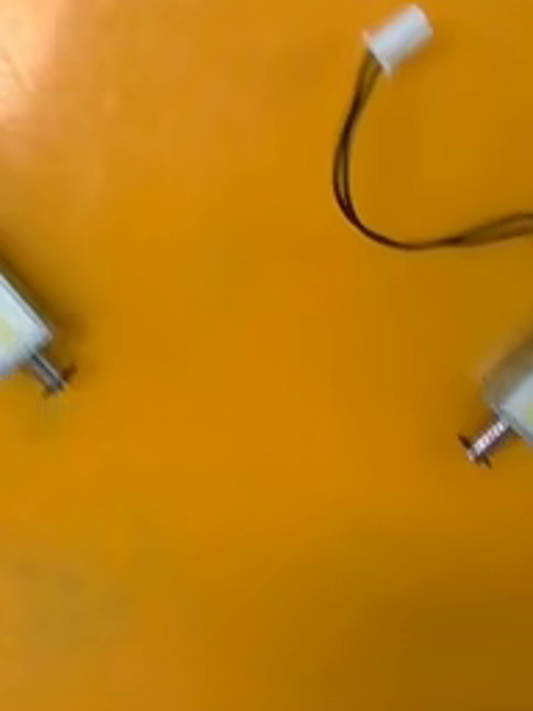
Q1. What's the range from the camera to the surface at <87, 615>?
1) 3.5 inches
2) 1.7 inches
3) 7.1 inches
4) 0.8 inches
A1. 3)

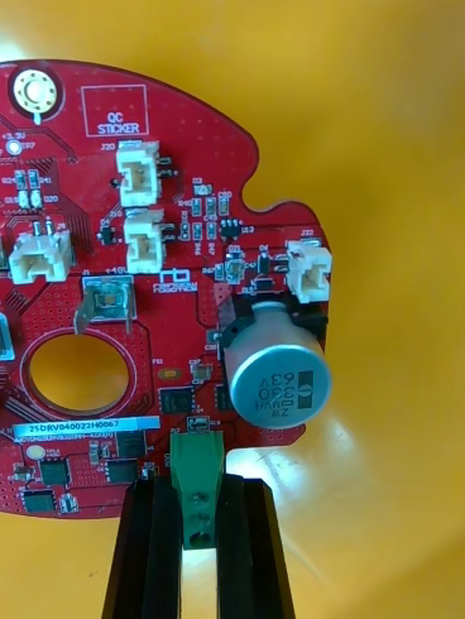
Q2. What's the range from the camera to the surface at <138, 14>?
1) 2.1 inches
2) 3.8 inches
3) 7.0 inches
A2. 2)

